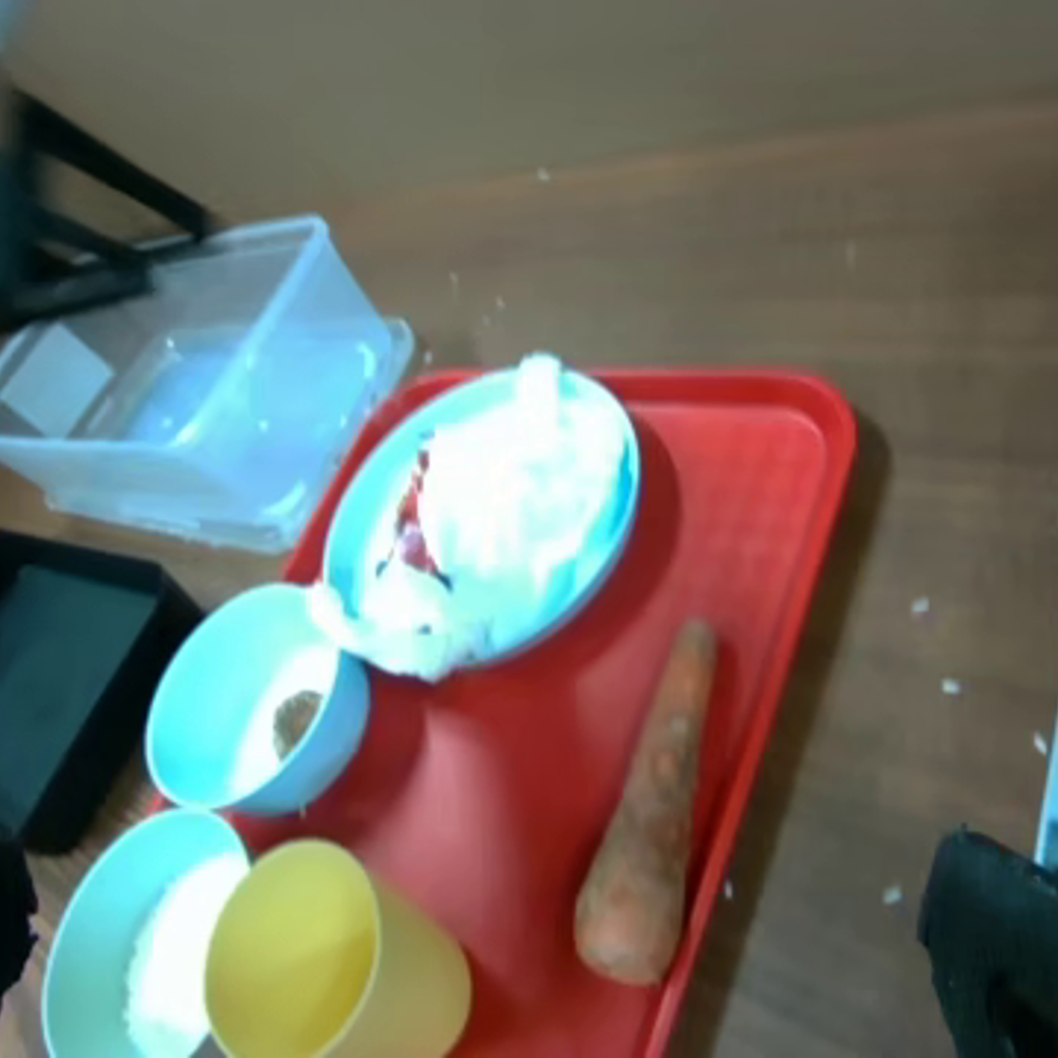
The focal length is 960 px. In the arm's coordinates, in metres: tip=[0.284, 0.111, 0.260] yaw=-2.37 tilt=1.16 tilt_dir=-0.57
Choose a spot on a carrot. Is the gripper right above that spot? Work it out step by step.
Carrot: pixel (630, 909)
Where the gripper would land: below the picture
Offset right in the picture ≈ -0.064 m
Offset up in the picture ≈ 0.069 m
Picture right, in the arm's axes = (cos(yaw), sin(yaw)) = (cos(-2.37), sin(-2.37)) = (-0.717, -0.697)
Picture up, in the arm's axes = (-sin(yaw), cos(yaw)) = (0.697, -0.717)
Move = offset right · picture right + offset up · picture up = -0.064 · (-0.717, -0.697) + 0.069 · (0.697, -0.717) = (0.094, -0.005) m
Goal = tip + move = (0.284, 0.111) + (0.094, -0.005) = (0.378, 0.106) m
Length of the move = √(0.094² + (-0.005)²) = 0.094 m
Lined up (within 0.02 m)? 0.094 ≥ 0.02, so no
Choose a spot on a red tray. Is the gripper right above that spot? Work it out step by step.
Red tray: pixel (465, 806)
Where the gripper would land: below the picture
Offset right in the picture ≈ -0.148 m
Offset up in the picture ≈ 0.135 m
Picture right, in the arm's axes = (cos(yaw), sin(yaw)) = (cos(-2.37), sin(-2.37)) = (-0.717, -0.697)
Picture up, in the arm's axes = (-sin(yaw), cos(yaw)) = (0.697, -0.717)
Move = offset right · picture right + offset up · picture up = -0.148 · (-0.717, -0.697) + 0.135 · (0.697, -0.717) = (0.200, 0.006) m
Goal = tip + move = (0.284, 0.111) + (0.200, 0.006) = (0.484, 0.117) m
Length of the move = √(0.200² + 0.006²) = 0.200 m
Lined up (within 0.02 m)? 0.200 ≥ 0.02, so no
